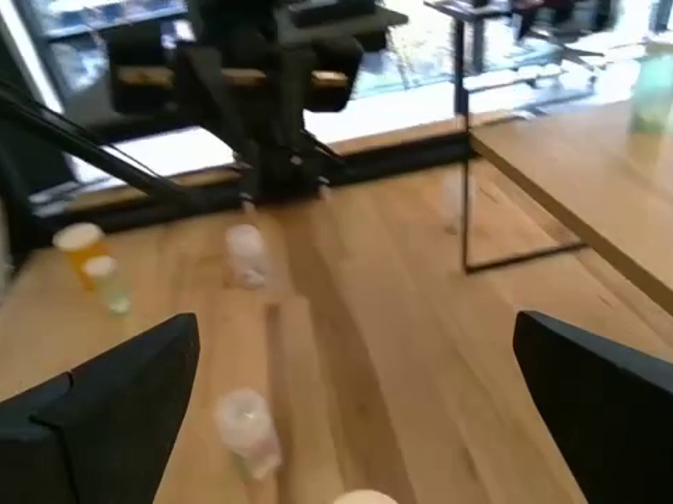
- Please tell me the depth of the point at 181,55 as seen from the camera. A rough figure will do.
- 303 mm
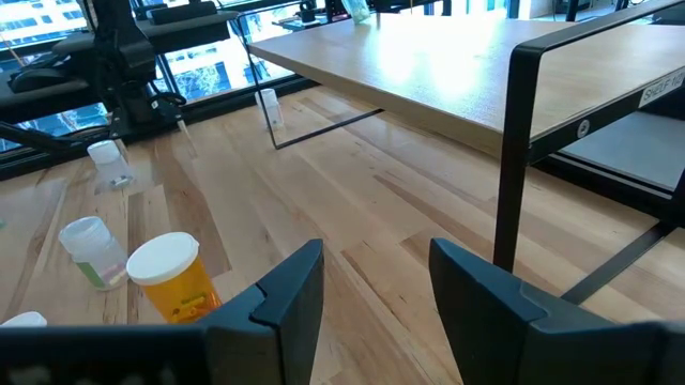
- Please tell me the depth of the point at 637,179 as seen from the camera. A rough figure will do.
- 308 mm
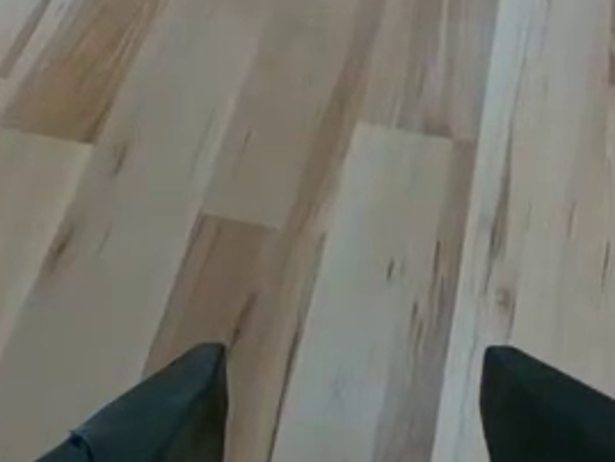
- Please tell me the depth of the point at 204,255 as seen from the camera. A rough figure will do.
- 241 mm
